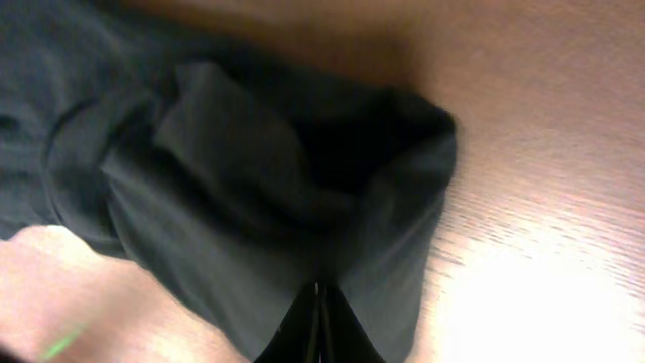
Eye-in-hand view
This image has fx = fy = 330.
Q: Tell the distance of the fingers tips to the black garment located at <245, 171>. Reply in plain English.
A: The black garment located at <245, 171> lies roughly 95 millimetres from the fingertips.
